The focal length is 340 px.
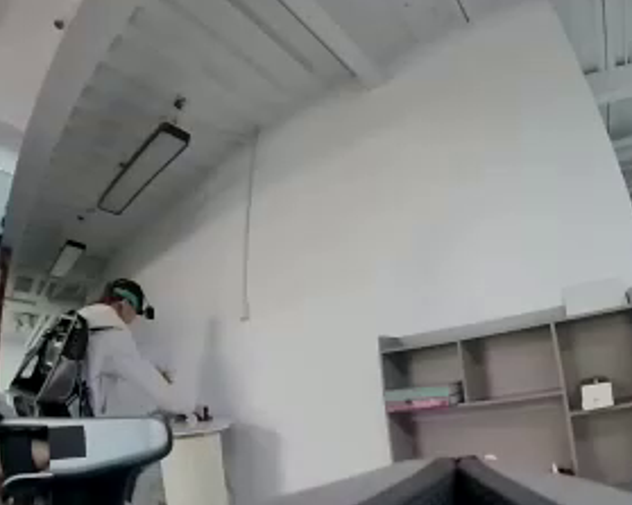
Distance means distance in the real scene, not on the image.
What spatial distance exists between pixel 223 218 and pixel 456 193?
5.644 ft

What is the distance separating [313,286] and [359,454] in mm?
797

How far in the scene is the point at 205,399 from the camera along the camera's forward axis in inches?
85.45

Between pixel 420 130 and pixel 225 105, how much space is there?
4.758ft

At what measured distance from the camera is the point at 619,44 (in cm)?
138.7

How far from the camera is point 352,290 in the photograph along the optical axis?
1.52 meters

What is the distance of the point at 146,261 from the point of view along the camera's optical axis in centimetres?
346.9

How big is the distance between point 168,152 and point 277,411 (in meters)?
1.60

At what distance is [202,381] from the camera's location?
2.22 m

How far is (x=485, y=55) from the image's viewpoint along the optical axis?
4.602 feet

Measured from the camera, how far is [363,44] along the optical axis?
6.070 ft

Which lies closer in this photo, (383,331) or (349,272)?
(383,331)

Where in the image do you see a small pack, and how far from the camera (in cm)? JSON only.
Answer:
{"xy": [422, 392], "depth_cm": 99.1}

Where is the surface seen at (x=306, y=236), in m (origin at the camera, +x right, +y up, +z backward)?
(-0.048, 0.082, -1.842)

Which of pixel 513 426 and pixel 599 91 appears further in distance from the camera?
pixel 599 91

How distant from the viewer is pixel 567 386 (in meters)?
0.80

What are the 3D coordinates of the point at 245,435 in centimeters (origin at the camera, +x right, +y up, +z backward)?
(-43.6, -97.5, -181.6)

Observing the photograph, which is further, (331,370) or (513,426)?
(331,370)
